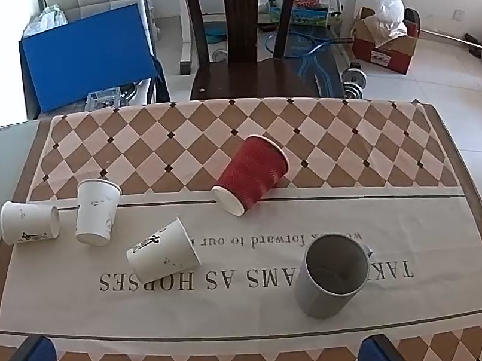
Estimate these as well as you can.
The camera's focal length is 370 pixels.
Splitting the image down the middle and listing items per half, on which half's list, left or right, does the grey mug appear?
right
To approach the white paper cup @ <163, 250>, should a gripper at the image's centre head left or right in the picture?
left
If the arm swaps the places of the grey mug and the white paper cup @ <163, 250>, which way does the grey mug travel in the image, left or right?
left
